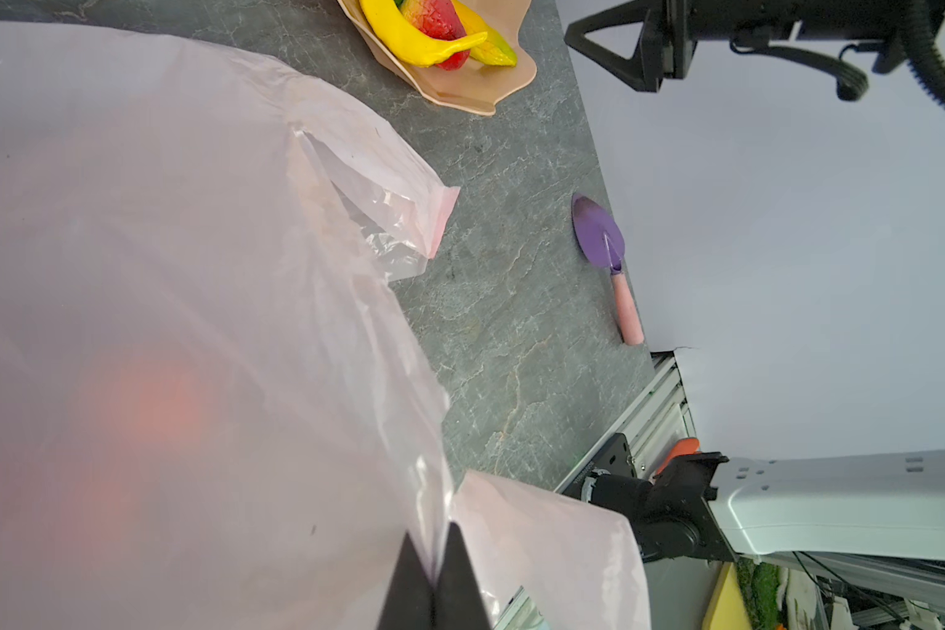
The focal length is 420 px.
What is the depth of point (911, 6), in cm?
19.4
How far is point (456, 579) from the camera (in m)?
0.075
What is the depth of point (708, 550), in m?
0.351
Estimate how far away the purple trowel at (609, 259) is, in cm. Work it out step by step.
Real span ≈ 19.9 cm
Edge pixels: (579, 193), (642, 329)
Apparent span = √((642 − 579)² + (329 − 193)²) = 150 px
Distance = focal length × real span / apparent span = 420 × 19.9 / 150 = 55.7 cm
